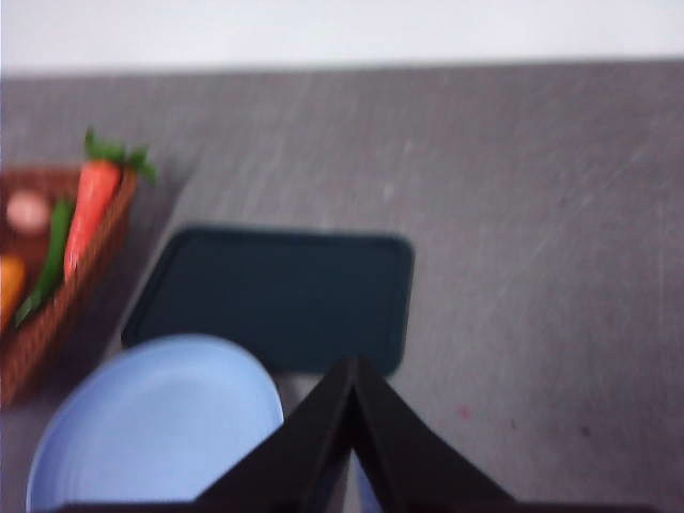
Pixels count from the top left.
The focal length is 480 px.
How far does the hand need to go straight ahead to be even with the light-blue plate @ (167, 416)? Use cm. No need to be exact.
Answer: approx. 24cm
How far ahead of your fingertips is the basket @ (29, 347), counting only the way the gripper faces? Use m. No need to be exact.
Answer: approx. 0.24m
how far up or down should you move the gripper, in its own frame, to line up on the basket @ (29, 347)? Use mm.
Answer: 145mm down
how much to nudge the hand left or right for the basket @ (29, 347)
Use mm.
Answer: 267mm left
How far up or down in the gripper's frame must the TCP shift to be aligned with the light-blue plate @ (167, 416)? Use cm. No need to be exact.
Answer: 21cm down
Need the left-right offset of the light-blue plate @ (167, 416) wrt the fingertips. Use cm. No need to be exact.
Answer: 16cm left
